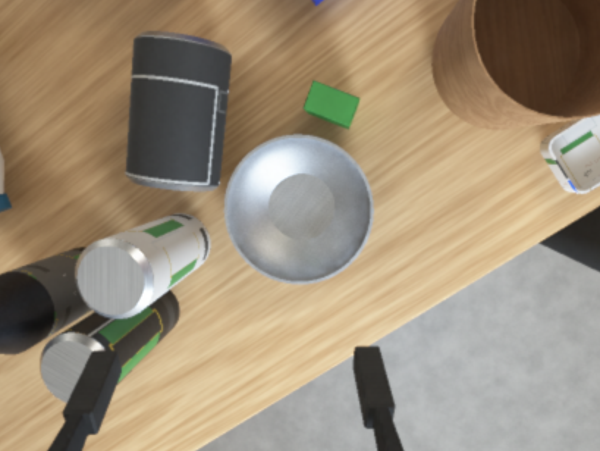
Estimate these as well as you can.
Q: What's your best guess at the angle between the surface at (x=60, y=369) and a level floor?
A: 0°
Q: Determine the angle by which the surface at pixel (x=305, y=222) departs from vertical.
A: 90°
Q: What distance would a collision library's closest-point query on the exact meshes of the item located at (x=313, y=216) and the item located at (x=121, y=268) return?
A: 0.026 meters
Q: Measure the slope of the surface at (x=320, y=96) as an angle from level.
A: 0°
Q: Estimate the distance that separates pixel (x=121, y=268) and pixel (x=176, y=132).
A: 0.107 meters
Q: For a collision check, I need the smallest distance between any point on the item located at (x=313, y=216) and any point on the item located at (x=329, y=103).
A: 0.015 meters
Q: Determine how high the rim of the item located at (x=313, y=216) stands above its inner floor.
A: 0.031 meters
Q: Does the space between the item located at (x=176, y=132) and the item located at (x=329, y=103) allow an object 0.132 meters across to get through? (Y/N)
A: N
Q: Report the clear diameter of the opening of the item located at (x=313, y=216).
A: 0.116 meters
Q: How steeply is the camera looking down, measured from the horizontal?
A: 79°
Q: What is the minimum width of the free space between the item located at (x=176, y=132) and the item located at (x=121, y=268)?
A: 0.028 meters
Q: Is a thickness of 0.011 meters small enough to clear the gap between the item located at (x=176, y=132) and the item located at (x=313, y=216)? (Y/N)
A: N
